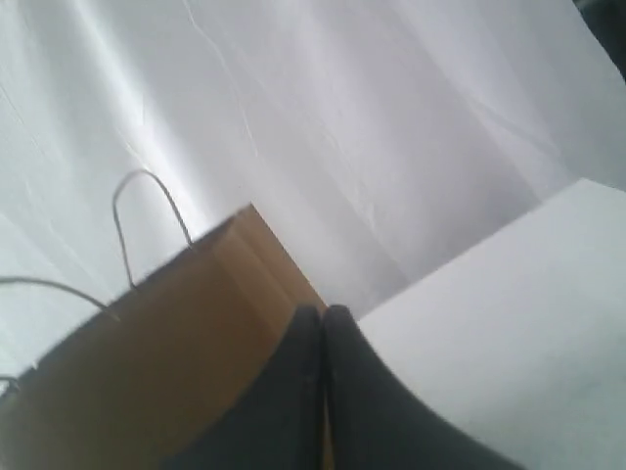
How much distance separates the camera from the point at (607, 304)? Don't use digits.
eighteen inches

How much distance separates the camera from the point at (529, 387)? Don't use digits.
seventeen inches

How much distance separates the camera from the point at (60, 302)? Don't use digits.
thirty-six inches

How much distance separates the camera from the point at (423, 418)? Don't use digits.
three inches

How much distance separates the camera from the point at (609, 273)? Don't use digits.
nineteen inches

How much distance separates the camera from the point at (597, 100)? Don't use digits.
twenty-nine inches

